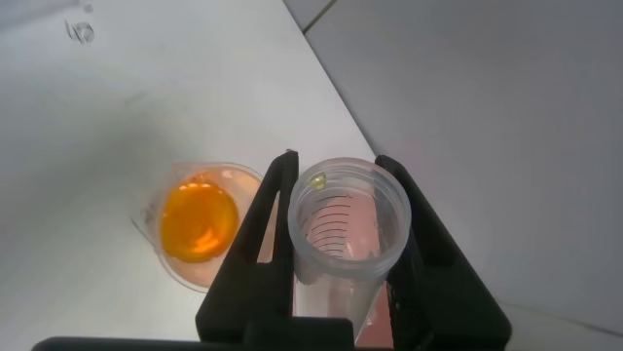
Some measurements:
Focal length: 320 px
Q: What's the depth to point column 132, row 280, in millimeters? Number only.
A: 255
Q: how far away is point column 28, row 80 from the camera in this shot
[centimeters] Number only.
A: 23.2
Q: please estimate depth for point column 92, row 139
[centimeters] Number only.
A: 24.9
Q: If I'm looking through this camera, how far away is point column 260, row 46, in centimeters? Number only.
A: 32.8
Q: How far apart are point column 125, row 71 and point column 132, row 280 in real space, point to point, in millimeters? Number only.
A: 173
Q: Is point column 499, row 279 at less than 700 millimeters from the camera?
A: yep
